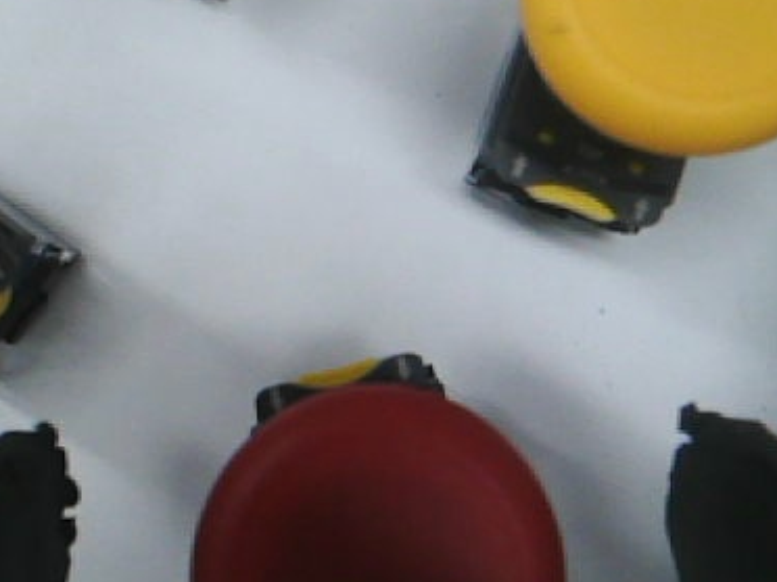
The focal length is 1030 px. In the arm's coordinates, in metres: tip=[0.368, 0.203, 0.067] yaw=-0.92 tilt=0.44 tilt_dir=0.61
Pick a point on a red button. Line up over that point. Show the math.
Red button: at (381, 558)
Spot straight below the gripper: (364, 552)
Gap right in the picture ≈ 0.001 m
Gap up in the picture ≈ 0.002 m
Picture right, in the arm's axes = (cos(yaw), sin(yaw)) = (cos(-0.92), sin(-0.92)) = (0.606, -0.796)
Picture up, in the arm's axes = (-sin(yaw), cos(yaw)) = (0.796, 0.606)
Move = gap right × picture right + gap up × picture up = 0.001 × (0.606, -0.796) + 0.002 × (0.796, 0.606) = (0.002, 0.000) m
Target = tip + move = (0.368, 0.203) + (0.002, 0.000) = (0.370, 0.203) m
Length of the move = √(0.002² + 0.000²) = 0.002 m
Lined up to begin with (within 0.02 m)? 0.002 < 0.02, so yes
